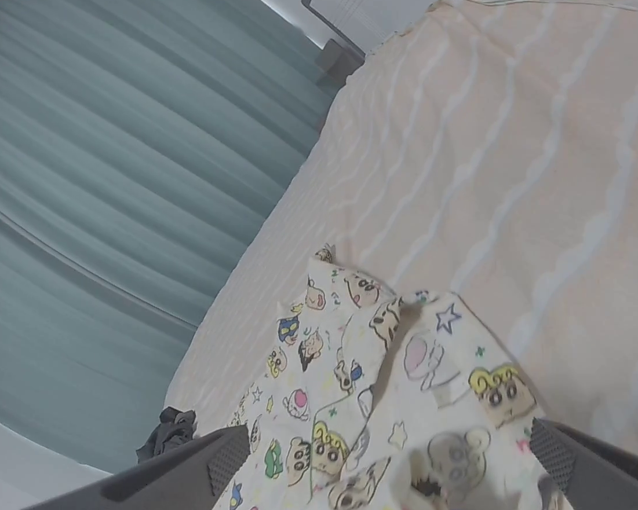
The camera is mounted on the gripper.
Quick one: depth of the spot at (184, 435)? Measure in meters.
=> Somewhere near 0.645 m.
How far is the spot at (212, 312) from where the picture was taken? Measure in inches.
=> Around 53.1 in.
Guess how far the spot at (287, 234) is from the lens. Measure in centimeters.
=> Depth: 82.5 cm.
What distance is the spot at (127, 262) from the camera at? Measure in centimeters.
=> I'd estimate 157.7 cm.
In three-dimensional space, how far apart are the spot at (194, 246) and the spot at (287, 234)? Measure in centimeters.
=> About 102.6 cm.
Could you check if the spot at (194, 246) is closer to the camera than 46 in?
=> no
